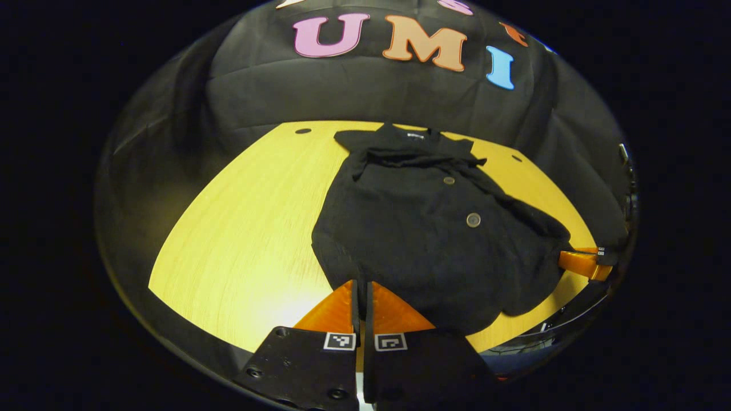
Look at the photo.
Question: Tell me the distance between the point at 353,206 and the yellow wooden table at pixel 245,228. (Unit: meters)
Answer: ~0.155 m

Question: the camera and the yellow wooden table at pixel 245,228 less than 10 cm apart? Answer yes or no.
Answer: no

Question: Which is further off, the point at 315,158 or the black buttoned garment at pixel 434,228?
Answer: I think the point at 315,158.

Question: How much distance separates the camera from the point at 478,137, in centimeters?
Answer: Approximately 63.3 cm.

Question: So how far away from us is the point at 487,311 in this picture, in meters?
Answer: 0.126 m from the camera.

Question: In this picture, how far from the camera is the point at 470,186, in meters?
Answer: It's 0.291 m away.

